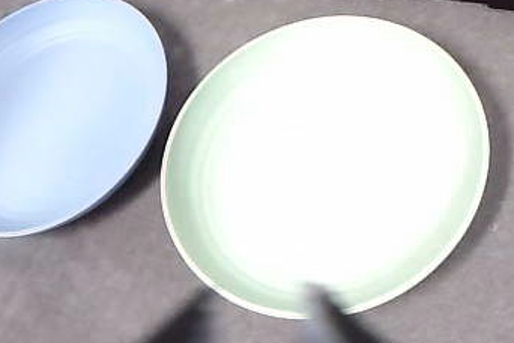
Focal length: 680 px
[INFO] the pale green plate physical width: 0.203 m
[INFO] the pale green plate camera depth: 0.427 m
